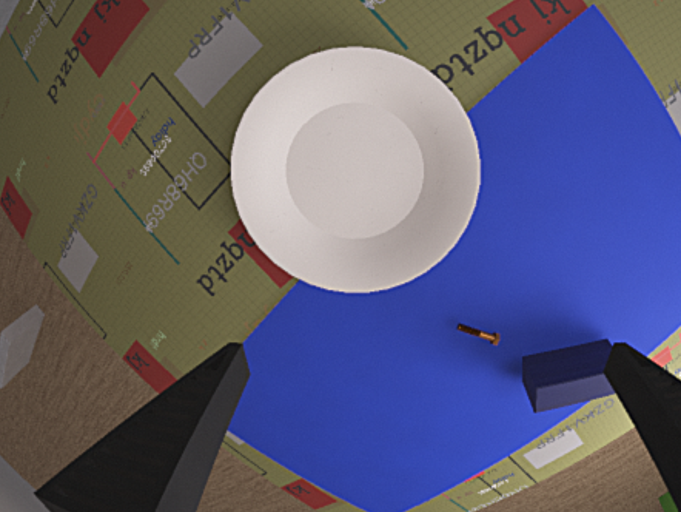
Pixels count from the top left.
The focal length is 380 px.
<question>The block near (566, 375) vs pixel (529, 39): is the first one farther from the camera? Reply YES or NO.</question>
<answer>YES</answer>
<question>Is the plate near (355, 170) nearer than 20 centimeters to the camera or not? Reply YES or NO.</question>
<answer>NO</answer>
<question>whats closer to the camera pixel (37, 306) or pixel (36, 242)</question>
<answer>pixel (36, 242)</answer>
<question>Pixel (395, 221) is how far from the camera?</question>
<answer>about 34.0 centimeters</answer>
<question>depth of the bolt near (479, 333)</question>
<answer>about 36.3 centimeters</answer>
<question>What's the straight distance from the bolt near (479, 333) over to the plate near (355, 170)?</question>
<answer>about 20.5 centimeters</answer>
<question>distance from camera to pixel (242, 292)?</question>
<answer>about 39.8 centimeters</answer>
